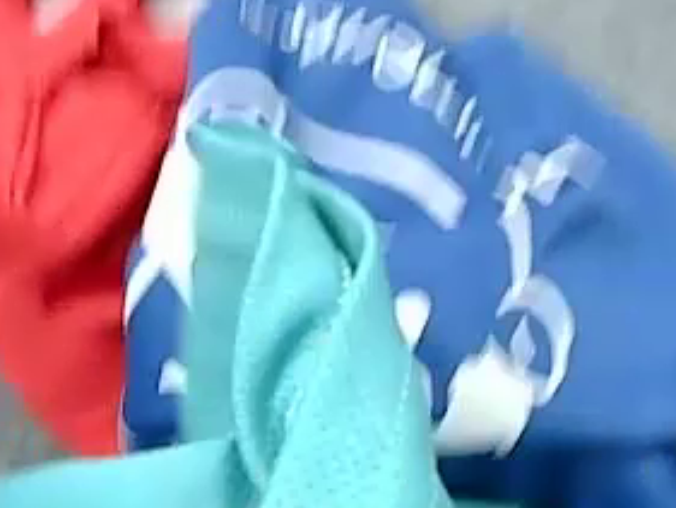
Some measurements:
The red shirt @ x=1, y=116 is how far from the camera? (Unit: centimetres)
I'd estimate 30.3 centimetres.
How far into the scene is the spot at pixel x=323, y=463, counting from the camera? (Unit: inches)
I'd say 4.7 inches.
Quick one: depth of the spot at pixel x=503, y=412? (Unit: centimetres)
The depth is 25.2 centimetres.
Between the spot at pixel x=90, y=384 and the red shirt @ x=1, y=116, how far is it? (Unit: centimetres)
Roughly 7.6 centimetres.
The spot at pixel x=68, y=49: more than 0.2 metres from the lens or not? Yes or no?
Yes.
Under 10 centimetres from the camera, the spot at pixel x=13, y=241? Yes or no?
No.
